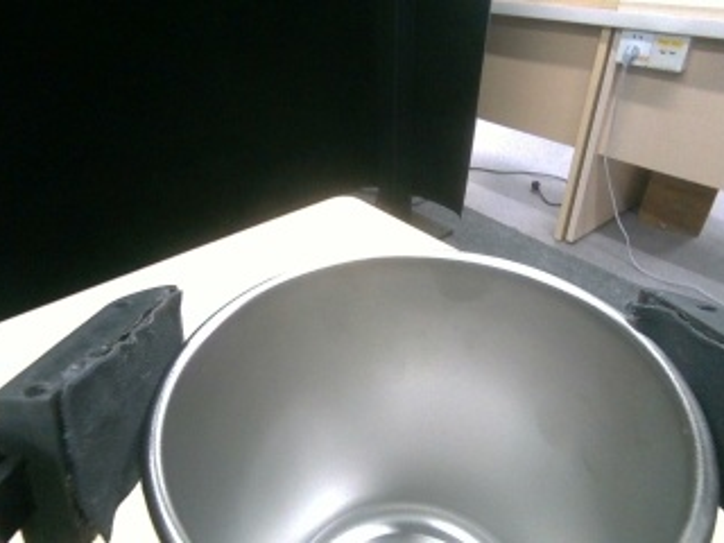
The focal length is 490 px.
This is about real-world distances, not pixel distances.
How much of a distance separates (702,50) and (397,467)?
1.541m

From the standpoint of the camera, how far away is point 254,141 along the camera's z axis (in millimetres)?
1087

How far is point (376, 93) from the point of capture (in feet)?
4.224

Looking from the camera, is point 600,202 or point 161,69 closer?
point 161,69

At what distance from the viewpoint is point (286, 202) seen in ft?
4.032

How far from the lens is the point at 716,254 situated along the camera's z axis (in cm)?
166.8

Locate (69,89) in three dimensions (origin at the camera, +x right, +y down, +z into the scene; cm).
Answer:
(-48.0, -29.9, 79.5)

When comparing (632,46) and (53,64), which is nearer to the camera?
(53,64)

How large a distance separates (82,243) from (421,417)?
0.971m

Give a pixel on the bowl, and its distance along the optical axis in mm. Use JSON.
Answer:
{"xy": [433, 374], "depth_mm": 108}

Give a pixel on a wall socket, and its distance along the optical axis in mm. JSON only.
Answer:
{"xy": [654, 50], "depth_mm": 1304}

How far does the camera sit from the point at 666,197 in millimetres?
1774

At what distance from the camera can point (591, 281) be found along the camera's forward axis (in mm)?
1552

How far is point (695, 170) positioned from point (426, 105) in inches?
30.22

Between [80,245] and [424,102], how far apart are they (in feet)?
3.183

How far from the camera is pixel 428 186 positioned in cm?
156.5

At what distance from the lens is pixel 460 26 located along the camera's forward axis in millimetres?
1267

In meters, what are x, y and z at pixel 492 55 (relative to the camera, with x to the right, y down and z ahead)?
(0.446, -0.742, 1.686)

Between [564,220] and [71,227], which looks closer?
[71,227]
